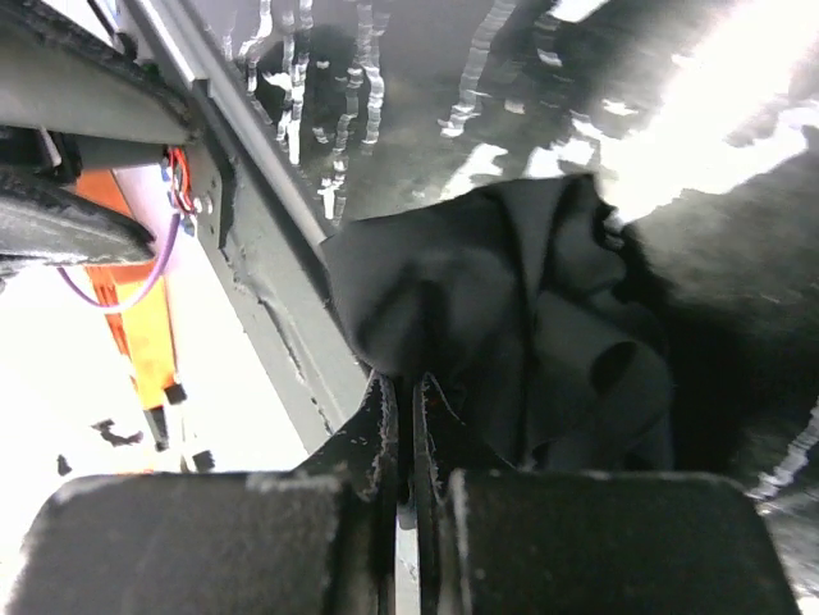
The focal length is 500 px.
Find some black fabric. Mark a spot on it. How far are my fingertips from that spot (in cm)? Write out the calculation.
Where the fingertips would meet: at (408, 378), depth: about 14.9 cm
Black fabric: at (484, 288), depth: about 12.2 cm
Ahead = object depth - fingertip depth = 12.2 - 14.9 = -2.7 cm
Right of the fingertips: about 1.9 cm
Down from the fingertips: about -2.5 cm
Total distance = sqrt(ahead^2 + right^2 + down^2) = sqrt((-2.7)^2 + 1.9^2 + (-2.5)^2) = 4.1 cm
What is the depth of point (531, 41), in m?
0.113
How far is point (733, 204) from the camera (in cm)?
9.0
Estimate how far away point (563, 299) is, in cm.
11.4
